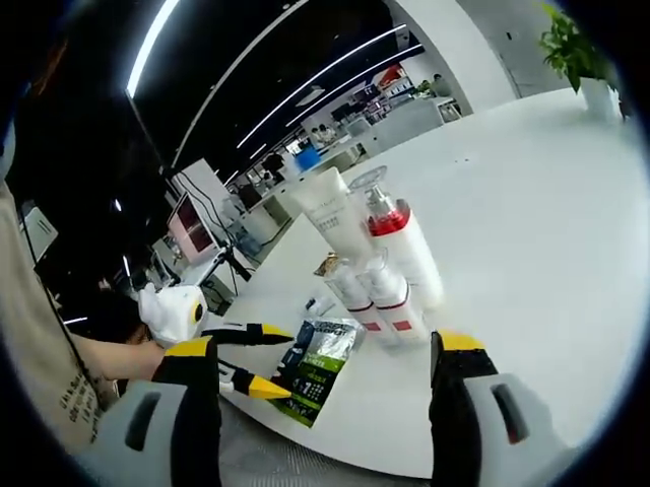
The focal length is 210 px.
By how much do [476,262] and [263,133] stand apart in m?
5.11

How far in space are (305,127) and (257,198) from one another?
7.517 feet

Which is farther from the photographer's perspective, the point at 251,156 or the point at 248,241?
the point at 251,156

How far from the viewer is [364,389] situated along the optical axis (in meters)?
0.18

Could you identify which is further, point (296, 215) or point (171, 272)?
point (296, 215)

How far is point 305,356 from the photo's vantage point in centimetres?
27.2

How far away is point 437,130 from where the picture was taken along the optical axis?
2.582 feet

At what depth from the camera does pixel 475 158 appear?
400 mm

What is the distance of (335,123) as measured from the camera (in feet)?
13.88

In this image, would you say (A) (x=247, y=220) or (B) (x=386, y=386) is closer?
(B) (x=386, y=386)

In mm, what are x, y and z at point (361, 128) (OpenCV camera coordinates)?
(565, -1729, 2876)

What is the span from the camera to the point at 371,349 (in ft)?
0.73

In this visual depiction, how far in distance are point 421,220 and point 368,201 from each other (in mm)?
234

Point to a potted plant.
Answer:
(574, 49)

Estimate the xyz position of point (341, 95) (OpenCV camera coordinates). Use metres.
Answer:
(0.392, -3.188, 3.845)

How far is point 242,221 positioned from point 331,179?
3476 mm

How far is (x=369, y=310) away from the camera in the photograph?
0.18 meters

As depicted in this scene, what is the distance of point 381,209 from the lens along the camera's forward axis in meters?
0.17
